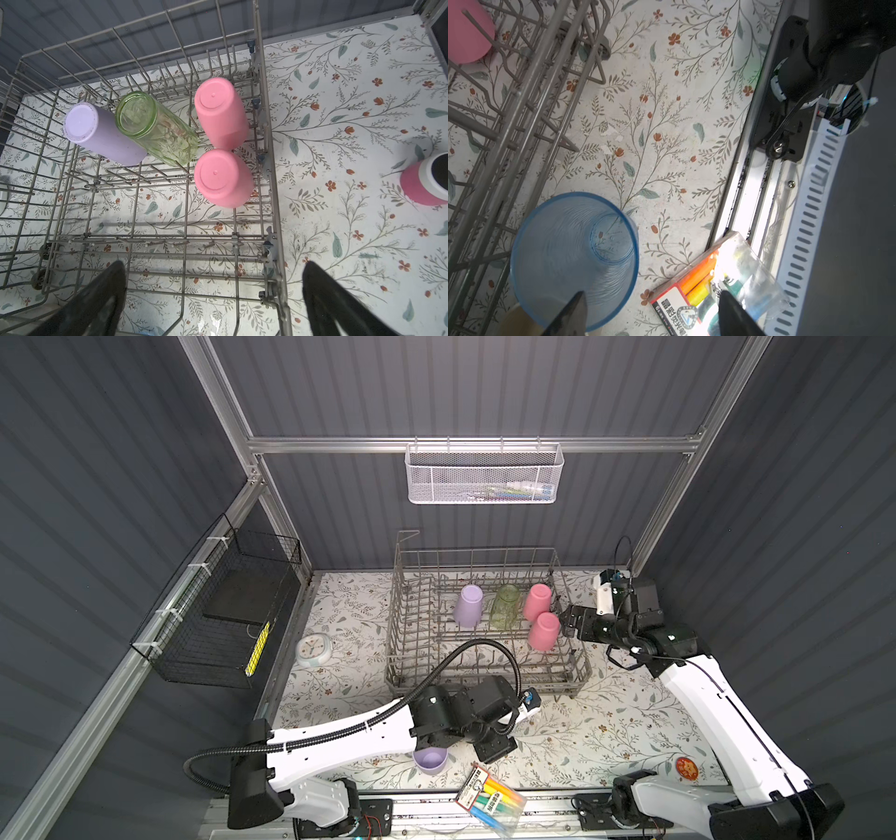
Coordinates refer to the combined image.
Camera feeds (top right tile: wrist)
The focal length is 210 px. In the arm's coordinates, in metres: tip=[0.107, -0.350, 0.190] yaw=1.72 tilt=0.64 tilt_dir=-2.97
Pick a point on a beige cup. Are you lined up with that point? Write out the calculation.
Beige cup: at (509, 333)
Spot straight below the gripper: (652, 251)
Offset right in the picture ≈ -0.112 m
Offset up in the picture ≈ -0.045 m
Picture right, in the arm's axes = (cos(yaw), sin(yaw)) = (cos(1.72), sin(1.72)) = (-0.149, 0.989)
Picture up, in the arm's axes = (-sin(yaw), cos(yaw)) = (-0.989, -0.149)
Move = offset right · picture right + offset up · picture up = -0.112 · (-0.149, 0.989) + (-0.045) · (-0.989, -0.149) = (0.061, -0.104) m
Target = tip + move = (0.107, -0.350) + (0.061, -0.104) = (0.168, -0.454) m
Length of the move = √(0.061² + (-0.104)²) = 0.121 m
Lined up (within 0.02 m)? 0.121 ≥ 0.02, so no
